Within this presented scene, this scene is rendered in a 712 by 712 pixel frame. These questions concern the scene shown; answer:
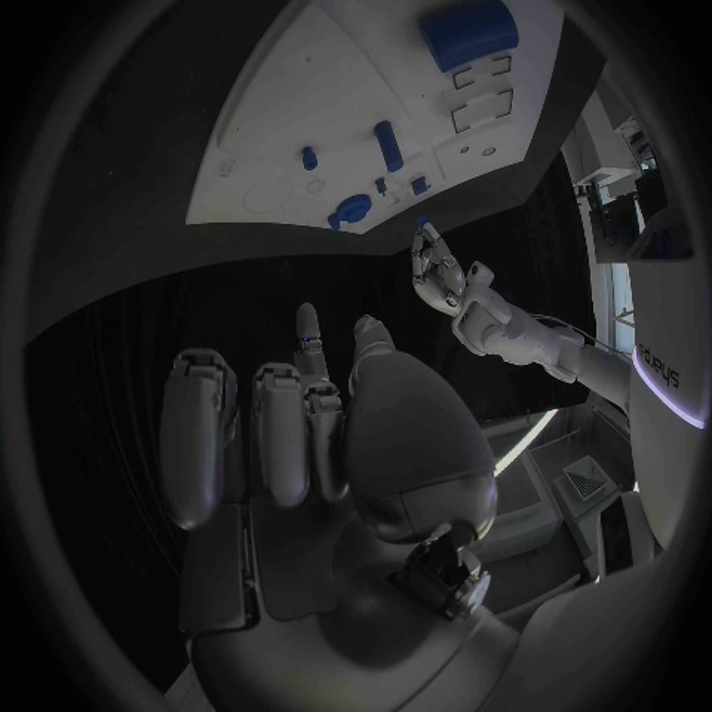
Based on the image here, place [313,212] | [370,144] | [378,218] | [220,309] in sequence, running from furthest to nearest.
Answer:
[220,309], [378,218], [313,212], [370,144]

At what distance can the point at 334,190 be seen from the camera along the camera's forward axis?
24.4 centimetres

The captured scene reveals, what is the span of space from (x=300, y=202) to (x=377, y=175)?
11.4cm

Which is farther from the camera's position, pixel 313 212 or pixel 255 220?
pixel 313 212

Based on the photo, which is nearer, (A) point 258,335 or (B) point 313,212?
(B) point 313,212

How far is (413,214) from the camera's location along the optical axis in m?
0.43

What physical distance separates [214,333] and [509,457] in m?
2.01

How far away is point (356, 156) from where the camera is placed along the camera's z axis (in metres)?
0.17

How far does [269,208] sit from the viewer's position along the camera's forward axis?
0.23 meters

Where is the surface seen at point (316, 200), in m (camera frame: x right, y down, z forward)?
(-0.051, -0.181, 0.254)

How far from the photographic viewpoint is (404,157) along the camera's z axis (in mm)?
208

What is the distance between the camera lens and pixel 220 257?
289mm

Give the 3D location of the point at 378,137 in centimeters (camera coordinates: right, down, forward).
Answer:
(2.5, -16.0, 13.9)

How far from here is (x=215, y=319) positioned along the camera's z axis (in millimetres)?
663

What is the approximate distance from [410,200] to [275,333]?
2.093 feet

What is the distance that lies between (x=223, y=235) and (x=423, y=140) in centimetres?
29.1

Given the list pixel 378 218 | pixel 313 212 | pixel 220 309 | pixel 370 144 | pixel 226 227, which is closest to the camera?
pixel 370 144

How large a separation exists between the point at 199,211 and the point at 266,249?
19.3 cm

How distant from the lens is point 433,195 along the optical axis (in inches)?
13.23

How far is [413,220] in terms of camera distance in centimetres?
47.5

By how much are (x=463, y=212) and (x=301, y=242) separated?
0.48 meters

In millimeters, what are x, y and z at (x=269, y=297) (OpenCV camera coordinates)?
(-330, -187, 740)

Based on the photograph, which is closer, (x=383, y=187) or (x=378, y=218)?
(x=383, y=187)
